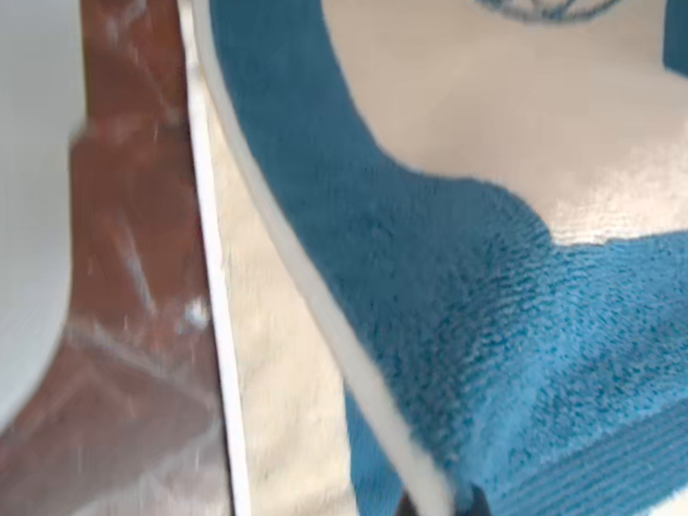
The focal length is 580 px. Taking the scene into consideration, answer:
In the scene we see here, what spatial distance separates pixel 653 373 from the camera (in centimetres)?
12.5

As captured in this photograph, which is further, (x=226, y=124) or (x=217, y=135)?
(x=217, y=135)

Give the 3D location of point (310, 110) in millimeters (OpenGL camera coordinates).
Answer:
(-11, 53, -221)

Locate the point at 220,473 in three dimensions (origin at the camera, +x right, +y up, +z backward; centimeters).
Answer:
(-4.7, -8.2, -26.5)

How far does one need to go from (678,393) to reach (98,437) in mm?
203

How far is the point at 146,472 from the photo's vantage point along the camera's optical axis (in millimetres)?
252

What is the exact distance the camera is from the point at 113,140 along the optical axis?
22.8 cm

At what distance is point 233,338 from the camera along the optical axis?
25.8 centimetres

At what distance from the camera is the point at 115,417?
244 millimetres

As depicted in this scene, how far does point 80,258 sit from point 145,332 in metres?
0.035

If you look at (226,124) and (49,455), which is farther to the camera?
(49,455)

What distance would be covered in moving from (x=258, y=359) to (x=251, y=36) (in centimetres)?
12.6

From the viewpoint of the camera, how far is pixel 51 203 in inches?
5.12

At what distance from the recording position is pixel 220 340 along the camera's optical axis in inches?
10.08

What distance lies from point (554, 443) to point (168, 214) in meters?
0.176

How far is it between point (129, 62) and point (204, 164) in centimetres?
4.4

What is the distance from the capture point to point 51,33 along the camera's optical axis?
0.409 ft

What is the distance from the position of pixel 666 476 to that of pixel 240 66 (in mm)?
176

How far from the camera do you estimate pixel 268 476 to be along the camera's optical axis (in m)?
0.274

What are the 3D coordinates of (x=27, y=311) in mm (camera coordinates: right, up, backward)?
(-61, -9, -131)
